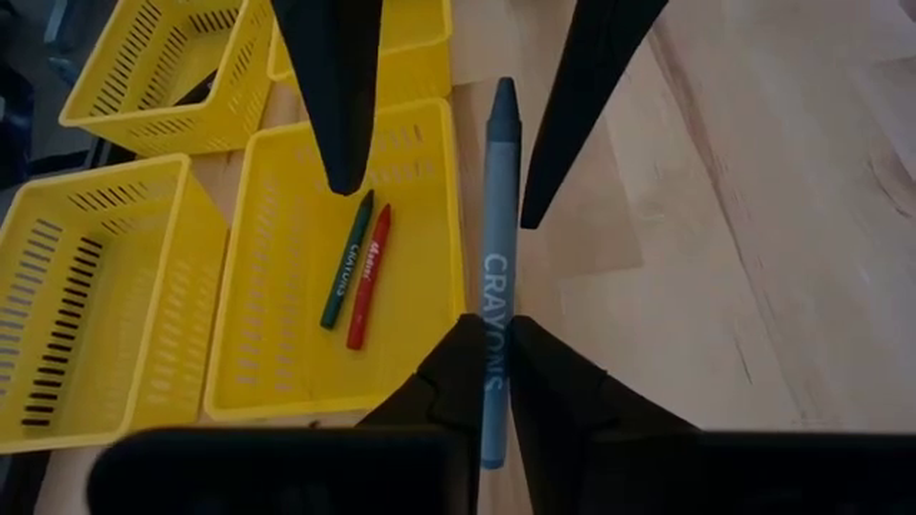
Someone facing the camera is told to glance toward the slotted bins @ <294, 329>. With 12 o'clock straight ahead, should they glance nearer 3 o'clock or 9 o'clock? 3 o'clock
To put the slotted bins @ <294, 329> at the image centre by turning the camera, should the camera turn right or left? left
